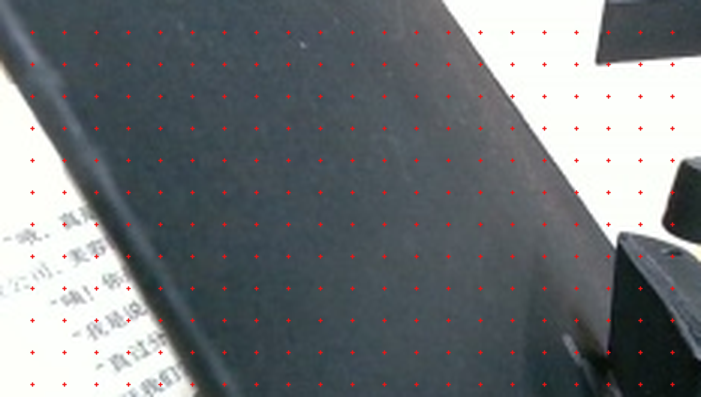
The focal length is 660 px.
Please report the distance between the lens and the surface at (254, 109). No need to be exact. 7 centimetres
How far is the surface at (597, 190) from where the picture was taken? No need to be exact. 25 centimetres
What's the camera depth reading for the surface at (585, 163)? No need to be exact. 26 centimetres
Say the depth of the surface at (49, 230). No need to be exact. 15 centimetres
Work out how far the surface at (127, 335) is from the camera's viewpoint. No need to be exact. 14 centimetres
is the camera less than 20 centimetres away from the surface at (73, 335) Yes
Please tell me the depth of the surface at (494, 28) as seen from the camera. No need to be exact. 28 centimetres
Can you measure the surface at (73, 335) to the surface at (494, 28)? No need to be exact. 21 centimetres
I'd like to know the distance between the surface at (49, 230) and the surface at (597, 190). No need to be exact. 19 centimetres
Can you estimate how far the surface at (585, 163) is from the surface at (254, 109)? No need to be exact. 22 centimetres
